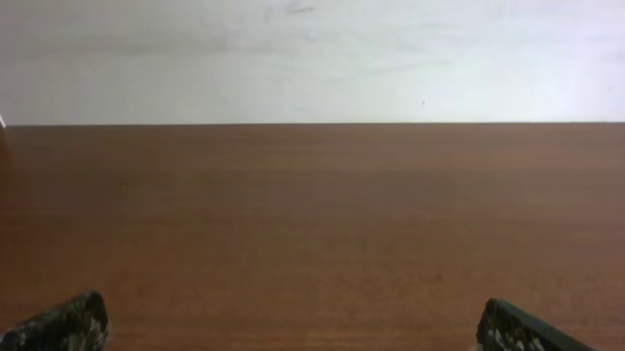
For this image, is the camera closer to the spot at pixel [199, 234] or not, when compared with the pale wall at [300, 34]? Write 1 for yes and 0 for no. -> 1
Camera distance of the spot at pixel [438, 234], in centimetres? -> 38.2 cm.
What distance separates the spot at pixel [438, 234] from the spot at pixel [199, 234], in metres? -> They're about 0.236 m apart.
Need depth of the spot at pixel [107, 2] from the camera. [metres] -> Estimated at 0.549 m.
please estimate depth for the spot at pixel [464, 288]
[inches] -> Depth: 12.7 in.
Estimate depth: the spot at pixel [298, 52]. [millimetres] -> Maybe 574 mm.
